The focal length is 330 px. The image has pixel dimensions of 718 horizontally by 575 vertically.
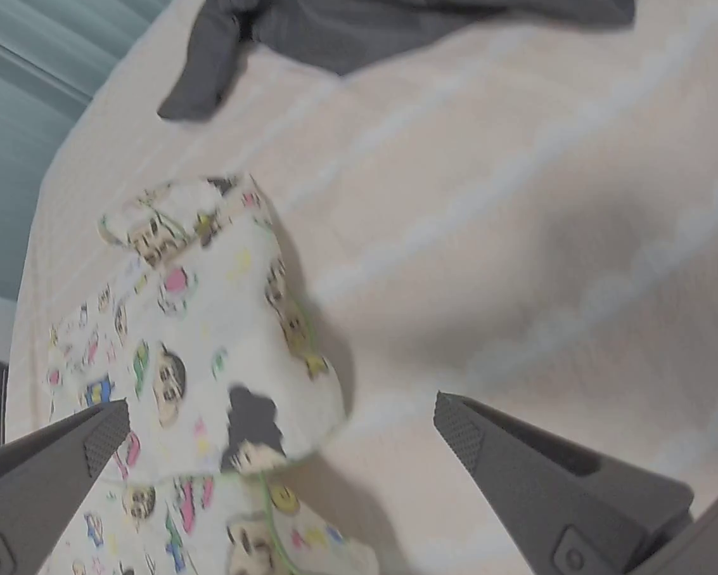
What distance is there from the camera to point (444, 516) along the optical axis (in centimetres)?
14.2

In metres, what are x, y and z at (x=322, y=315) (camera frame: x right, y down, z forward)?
(-0.021, 0.017, 0.194)

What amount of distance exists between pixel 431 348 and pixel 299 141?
7.04 inches

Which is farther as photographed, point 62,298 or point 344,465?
point 62,298

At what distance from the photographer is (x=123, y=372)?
265mm

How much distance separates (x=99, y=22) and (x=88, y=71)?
213 millimetres

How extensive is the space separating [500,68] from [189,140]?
327 mm

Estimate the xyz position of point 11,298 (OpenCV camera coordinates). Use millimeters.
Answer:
(-2376, 181, 1476)

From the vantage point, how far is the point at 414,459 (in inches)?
6.09

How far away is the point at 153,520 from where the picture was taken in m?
0.203

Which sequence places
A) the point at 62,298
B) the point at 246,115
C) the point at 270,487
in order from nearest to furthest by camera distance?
the point at 270,487
the point at 246,115
the point at 62,298

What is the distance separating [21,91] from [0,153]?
346 millimetres

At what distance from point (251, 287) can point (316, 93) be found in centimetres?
17.3

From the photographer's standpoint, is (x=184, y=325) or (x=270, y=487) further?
(x=184, y=325)

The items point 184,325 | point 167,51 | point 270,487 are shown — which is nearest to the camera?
point 270,487

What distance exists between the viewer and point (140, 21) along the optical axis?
79.0 centimetres

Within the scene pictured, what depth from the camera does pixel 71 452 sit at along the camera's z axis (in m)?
0.053

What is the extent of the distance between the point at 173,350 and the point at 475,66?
27.4 centimetres

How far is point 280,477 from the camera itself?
0.178 m

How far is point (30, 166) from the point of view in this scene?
946 millimetres

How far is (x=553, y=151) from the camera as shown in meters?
0.155

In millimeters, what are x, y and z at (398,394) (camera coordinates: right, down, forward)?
(21, 53, 166)

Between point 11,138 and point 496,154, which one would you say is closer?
point 496,154
